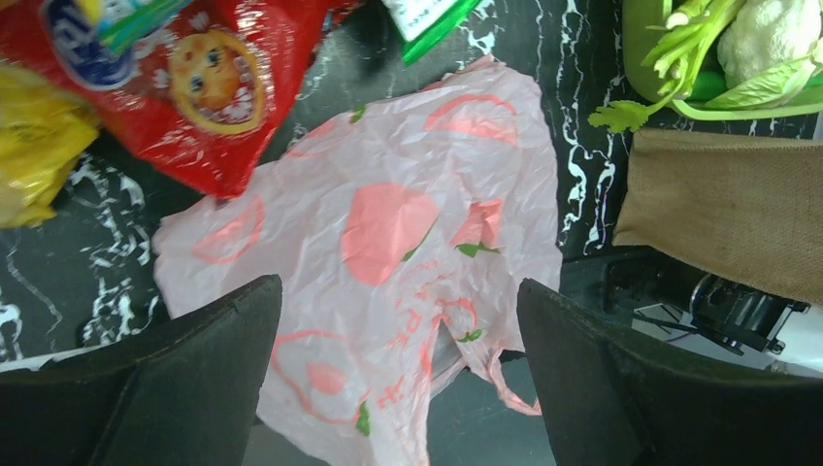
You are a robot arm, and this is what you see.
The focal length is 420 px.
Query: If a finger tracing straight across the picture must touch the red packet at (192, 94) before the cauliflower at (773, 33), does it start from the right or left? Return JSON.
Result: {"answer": "left"}
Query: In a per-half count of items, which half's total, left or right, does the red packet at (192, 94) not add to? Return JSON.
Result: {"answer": "right"}
